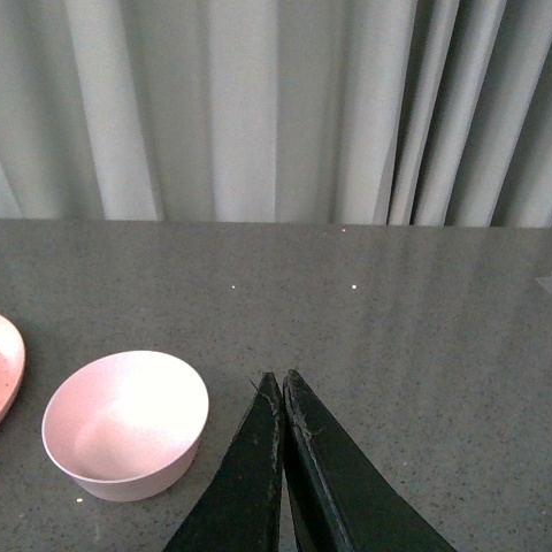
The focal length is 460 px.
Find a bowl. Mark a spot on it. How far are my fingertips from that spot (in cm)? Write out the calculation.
Where the fingertips would meet: pixel (280, 384), depth ≈ 10.0 cm
Bowl: pixel (124, 420), depth ≈ 38.1 cm
Ahead = object depth - fingertip depth = 38.1 - 10.0 = 28.1 cm
Right of the fingertips ≈ -10.7 cm
Down from the fingertips ≈ 9.3 cm
Distance = √(ahead² + right² + down²) = √(28.1² + (-10.7)² + 9.3²) = 31.5 cm
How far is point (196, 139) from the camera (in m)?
0.659
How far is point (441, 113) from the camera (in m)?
0.585
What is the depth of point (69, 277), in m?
0.570
